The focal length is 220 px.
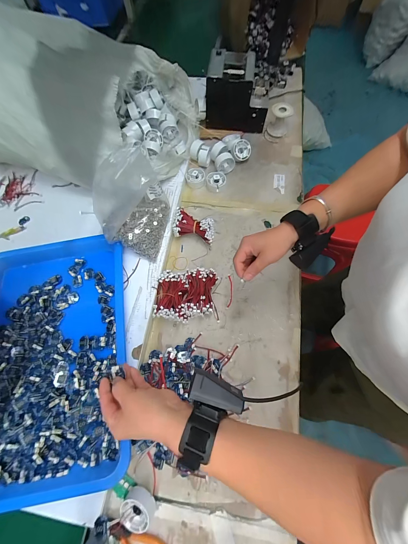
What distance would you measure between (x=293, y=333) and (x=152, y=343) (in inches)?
12.30

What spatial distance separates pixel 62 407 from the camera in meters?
0.404

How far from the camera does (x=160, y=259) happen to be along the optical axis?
1.744 ft

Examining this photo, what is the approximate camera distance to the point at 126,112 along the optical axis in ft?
2.175

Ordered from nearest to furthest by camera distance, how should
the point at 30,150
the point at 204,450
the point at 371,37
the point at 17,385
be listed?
the point at 204,450 → the point at 17,385 → the point at 30,150 → the point at 371,37

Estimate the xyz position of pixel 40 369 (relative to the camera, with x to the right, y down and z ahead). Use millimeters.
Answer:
(-326, 195, 439)

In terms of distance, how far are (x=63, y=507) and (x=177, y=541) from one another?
20.1 centimetres

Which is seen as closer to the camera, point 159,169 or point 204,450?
point 204,450

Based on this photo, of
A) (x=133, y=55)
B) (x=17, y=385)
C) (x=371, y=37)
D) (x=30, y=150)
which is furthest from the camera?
(x=371, y=37)

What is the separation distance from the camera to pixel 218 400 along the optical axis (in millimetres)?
264

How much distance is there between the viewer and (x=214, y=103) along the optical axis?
0.630 meters

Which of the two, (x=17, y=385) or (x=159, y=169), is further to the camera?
(x=159, y=169)

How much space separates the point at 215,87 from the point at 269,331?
65.3 centimetres

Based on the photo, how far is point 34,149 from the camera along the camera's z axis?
52.3cm

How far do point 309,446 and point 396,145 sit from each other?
39.4 centimetres

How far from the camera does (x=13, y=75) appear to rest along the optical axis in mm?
475

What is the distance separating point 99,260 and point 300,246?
445mm

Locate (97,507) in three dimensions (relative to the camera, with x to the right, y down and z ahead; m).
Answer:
(-0.181, 0.402, 0.374)

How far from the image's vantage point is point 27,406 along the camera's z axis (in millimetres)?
411

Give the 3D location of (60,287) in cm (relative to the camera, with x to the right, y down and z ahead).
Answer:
(-33.7, 3.7, 51.5)

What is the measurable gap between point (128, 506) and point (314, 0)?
1.249 metres

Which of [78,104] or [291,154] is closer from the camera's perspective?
[78,104]

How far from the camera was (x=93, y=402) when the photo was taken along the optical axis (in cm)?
41.5
